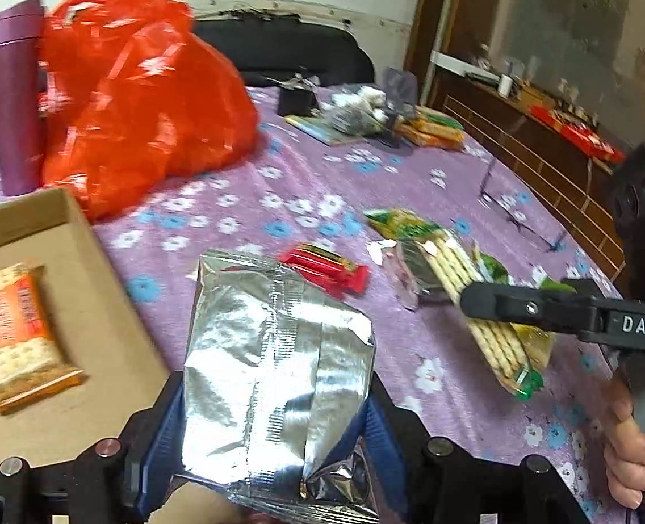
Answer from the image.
[INFO] the point at x=185, y=219 depth (cm): 29.2
[INFO] the point at x=58, y=410 z-depth (cm): 14.0
[INFO] the point at x=58, y=410 ↔ the point at x=180, y=124 distance (cm): 26.9
[INFO] the point at x=352, y=57 range from camera (cm): 144.3
[INFO] the point at x=180, y=124 depth (from camera) (cm): 29.8
[INFO] the point at x=342, y=195 camera range (cm): 37.4
[INFO] the point at x=297, y=100-the point at x=507, y=420 closer to camera: point at x=507, y=420
[INFO] point-to-point distance the point at x=507, y=420–the point at x=297, y=100 (cm): 51.9
